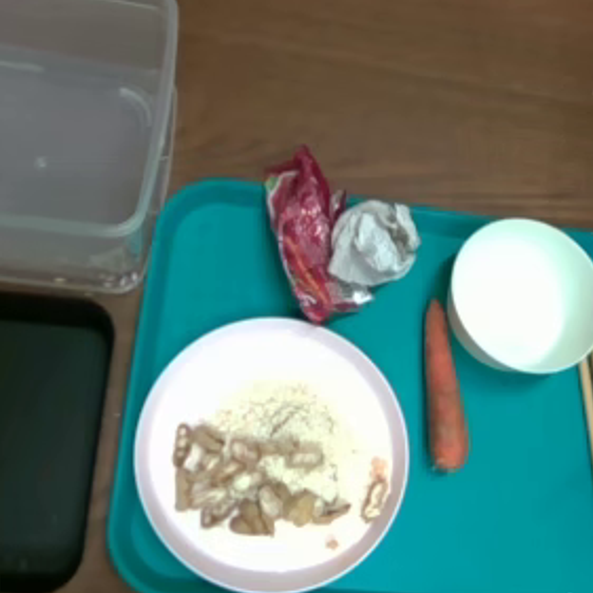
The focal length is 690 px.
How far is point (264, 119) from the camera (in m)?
0.566
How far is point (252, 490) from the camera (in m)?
0.462
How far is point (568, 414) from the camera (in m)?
0.530
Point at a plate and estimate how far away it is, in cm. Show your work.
Position in the image: (266, 349)
Opposite edges: (136, 457), (408, 457)
Span in pixels = 408 - 136 = 272 px
True span ≈ 18.6 cm
Distance = focal length × true span / span in pixels = 690 × 18.6 / 272 = 47.2 cm
